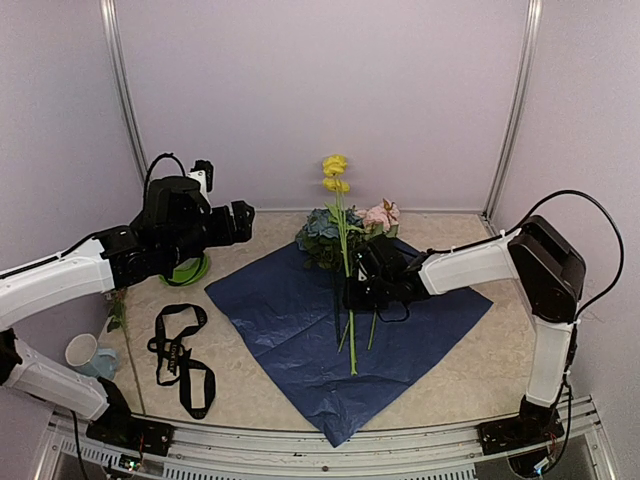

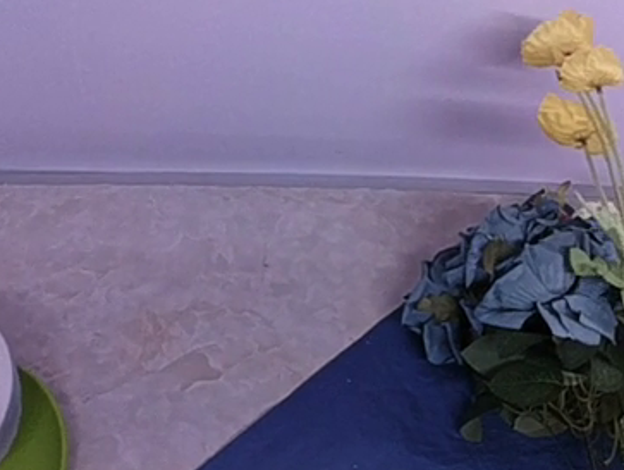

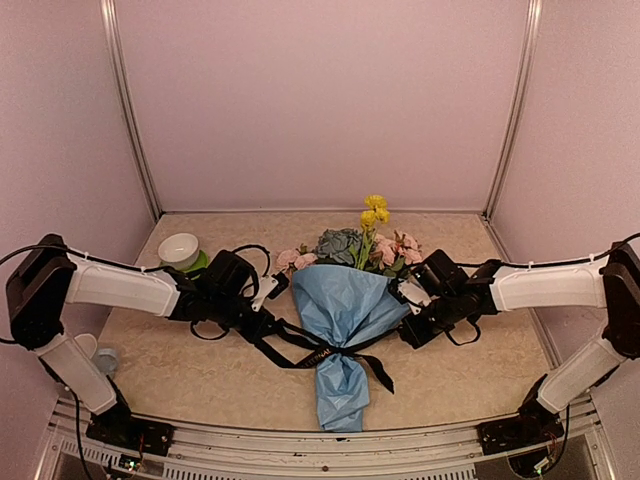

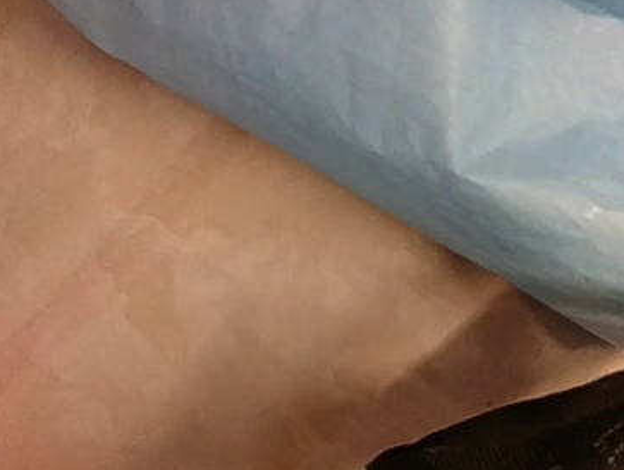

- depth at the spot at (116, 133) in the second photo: 21.6 inches
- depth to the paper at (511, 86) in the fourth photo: 3.4 inches
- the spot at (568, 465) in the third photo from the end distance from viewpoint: 15.1 inches
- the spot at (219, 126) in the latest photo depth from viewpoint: 5.8 inches
